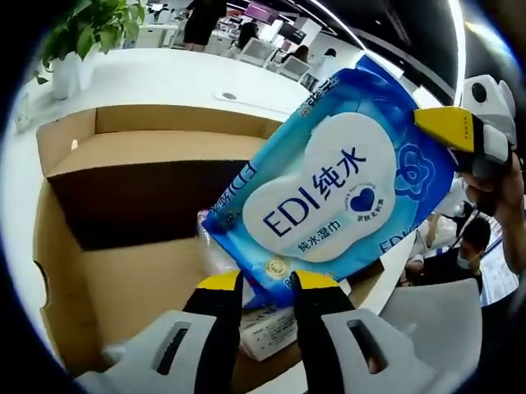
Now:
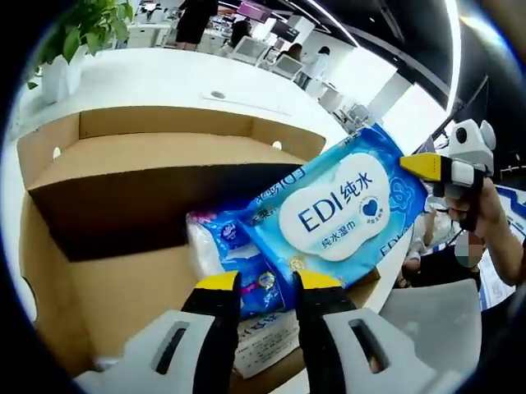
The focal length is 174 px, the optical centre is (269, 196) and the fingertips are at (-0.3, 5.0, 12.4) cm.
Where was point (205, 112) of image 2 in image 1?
[216, 112]
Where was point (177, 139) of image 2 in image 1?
[191, 137]
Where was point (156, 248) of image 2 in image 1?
[167, 239]
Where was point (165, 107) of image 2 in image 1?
[177, 106]
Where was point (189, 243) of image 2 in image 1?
[199, 235]
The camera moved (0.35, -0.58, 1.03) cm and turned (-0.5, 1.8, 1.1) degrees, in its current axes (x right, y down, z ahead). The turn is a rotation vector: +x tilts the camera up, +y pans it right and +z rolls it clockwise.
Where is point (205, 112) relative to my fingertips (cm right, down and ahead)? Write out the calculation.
Match in image 1: (216, 112)
Lens distortion: too large to triangulate
Estimated depth ≈ 23.1 cm
Right of the camera ≈ -9.7 cm
Down from the camera ≈ -12.8 cm
From the fingertips = (right, down, depth) - fingertips = (-9.7, -12.8, 23.1) - (-0.3, 5.0, 12.4) = (-9.4, -17.8, 10.7) cm
Would the fingertips close on that exact spot? no
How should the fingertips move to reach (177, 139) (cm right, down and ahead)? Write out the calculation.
Match in image 1: (191, 137)
Lens distortion: too large to triangulate
Estimated depth ≈ 18.5 cm
Right of the camera ≈ -11.4 cm
Down from the camera ≈ -7.0 cm
From the fingertips = (right, down, depth) - fingertips = (-11.4, -7.0, 18.5) - (-0.3, 5.0, 12.4) = (-11.1, -12.0, 6.1) cm
Would the fingertips close on that exact spot? no
